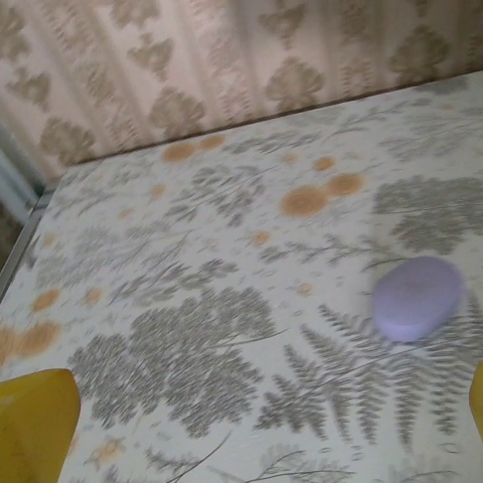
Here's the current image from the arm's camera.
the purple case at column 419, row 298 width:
4.3 centimeters
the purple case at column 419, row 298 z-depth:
22.9 centimeters
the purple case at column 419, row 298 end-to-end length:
6.1 centimeters
